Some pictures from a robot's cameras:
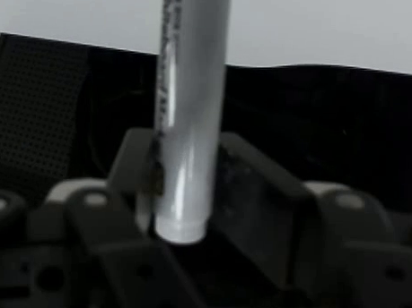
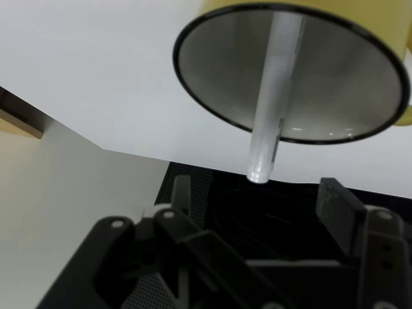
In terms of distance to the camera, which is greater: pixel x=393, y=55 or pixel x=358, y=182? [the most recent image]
pixel x=358, y=182
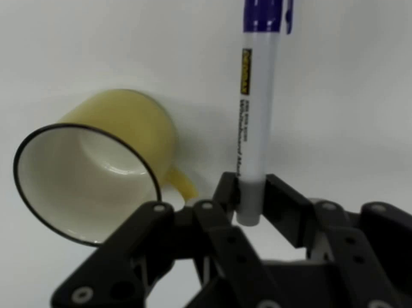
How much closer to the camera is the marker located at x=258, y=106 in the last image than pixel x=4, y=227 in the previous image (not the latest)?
107.6 cm
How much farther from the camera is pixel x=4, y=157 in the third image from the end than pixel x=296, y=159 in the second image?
38.5 cm
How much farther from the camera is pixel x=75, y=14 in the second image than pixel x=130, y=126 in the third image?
8.1 cm
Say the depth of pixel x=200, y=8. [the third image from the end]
14.2 cm
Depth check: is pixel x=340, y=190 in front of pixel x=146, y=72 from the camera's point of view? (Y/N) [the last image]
N
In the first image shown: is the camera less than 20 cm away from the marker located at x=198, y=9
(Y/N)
Y
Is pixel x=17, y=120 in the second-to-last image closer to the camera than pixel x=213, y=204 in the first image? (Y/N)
N
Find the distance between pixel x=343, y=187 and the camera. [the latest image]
28.3 cm
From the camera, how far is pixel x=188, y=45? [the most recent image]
22.9 cm
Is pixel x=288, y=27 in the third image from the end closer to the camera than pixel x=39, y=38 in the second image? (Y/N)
N
